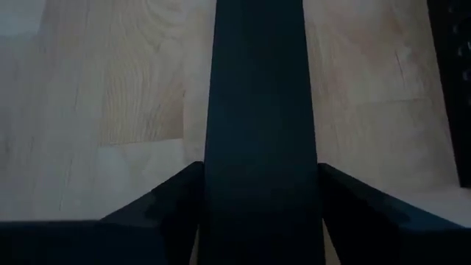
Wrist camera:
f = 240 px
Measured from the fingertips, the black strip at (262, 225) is 2.7 cm away.
